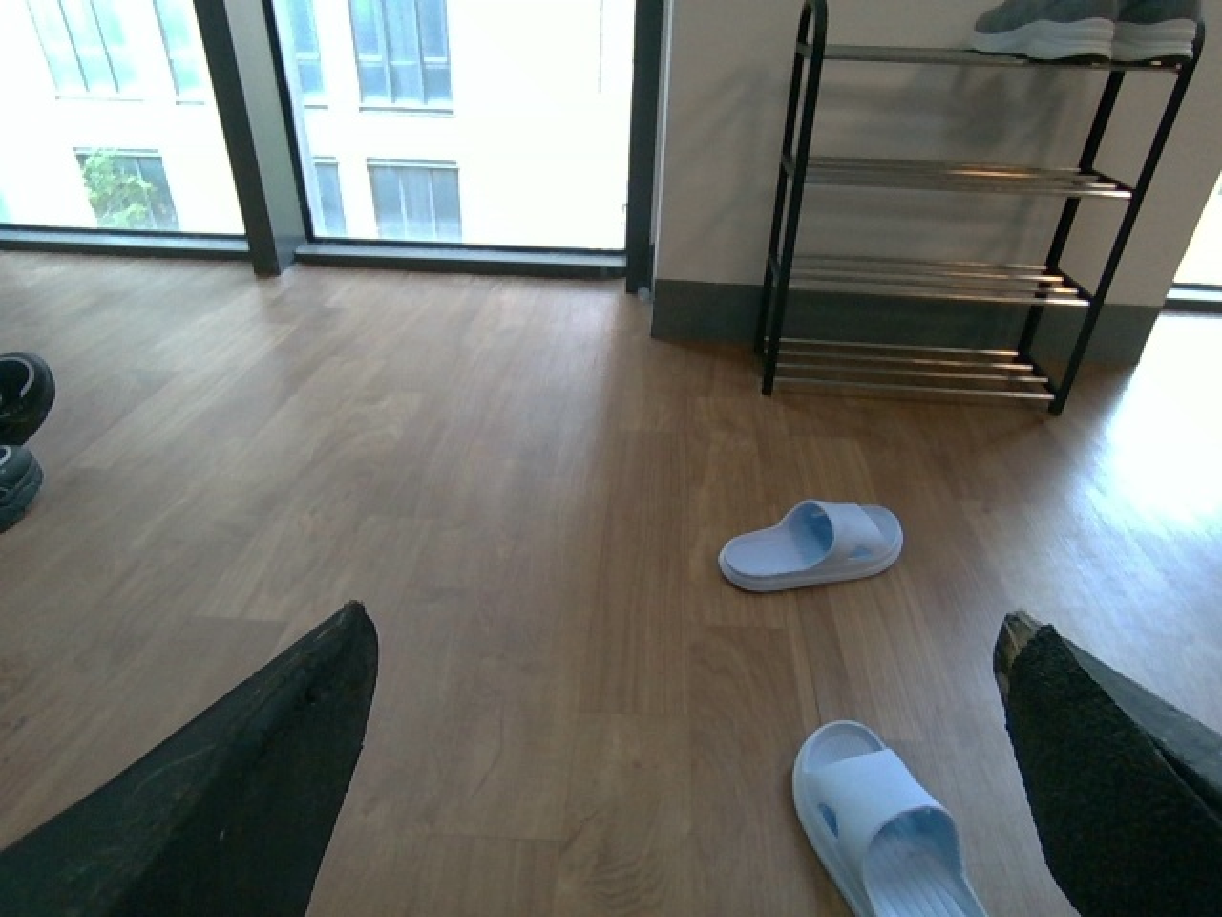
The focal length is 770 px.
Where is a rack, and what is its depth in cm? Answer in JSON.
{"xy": [1007, 373], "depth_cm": 132.1}
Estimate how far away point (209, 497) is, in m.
0.994
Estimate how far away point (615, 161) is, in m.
1.859
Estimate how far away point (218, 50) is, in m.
1.562
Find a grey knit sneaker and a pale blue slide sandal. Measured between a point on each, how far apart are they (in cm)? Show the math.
Grey knit sneaker: pixel (1041, 37), depth ≈ 99.4 cm
Pale blue slide sandal: pixel (884, 839), depth ≈ 56.1 cm
Gap in the image plane ≈ 91.8 cm
Depth gap = 99.4 - 56.1 = 43.3 cm
Straight-line distance = √(gap in the image plane² + depth gap²) = √(91.8² + 43.3²) = 101.5 cm
